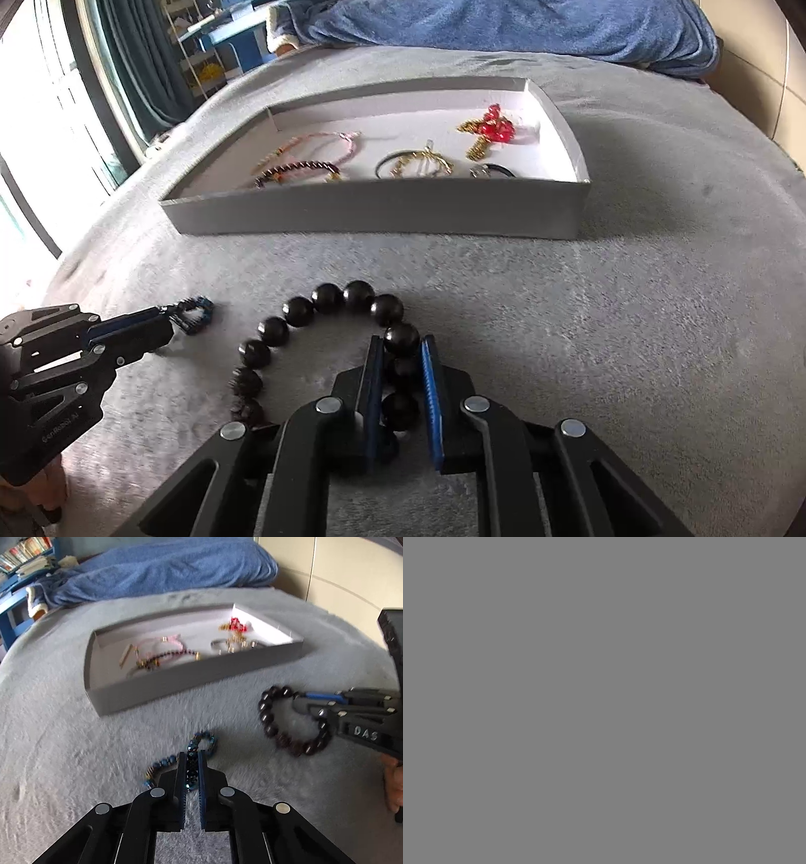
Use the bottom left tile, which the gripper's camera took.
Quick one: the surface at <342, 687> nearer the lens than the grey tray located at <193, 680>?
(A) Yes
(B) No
B
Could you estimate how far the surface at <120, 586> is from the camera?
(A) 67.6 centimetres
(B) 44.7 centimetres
A
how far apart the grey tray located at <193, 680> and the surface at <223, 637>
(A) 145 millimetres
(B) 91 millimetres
A
